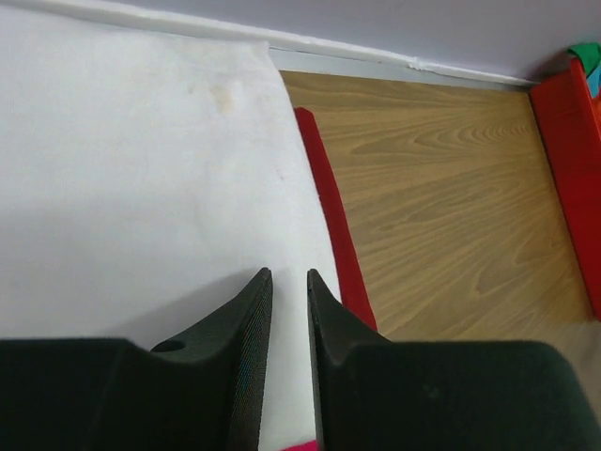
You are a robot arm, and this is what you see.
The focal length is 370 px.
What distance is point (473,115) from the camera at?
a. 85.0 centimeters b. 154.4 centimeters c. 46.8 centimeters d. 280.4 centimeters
c.

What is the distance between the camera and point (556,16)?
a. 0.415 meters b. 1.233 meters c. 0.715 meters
a.

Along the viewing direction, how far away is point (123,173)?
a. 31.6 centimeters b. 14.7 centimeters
b.

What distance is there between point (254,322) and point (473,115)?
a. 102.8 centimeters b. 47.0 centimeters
b.

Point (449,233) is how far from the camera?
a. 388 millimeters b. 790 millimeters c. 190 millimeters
a.

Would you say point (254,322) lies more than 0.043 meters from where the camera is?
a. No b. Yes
b.

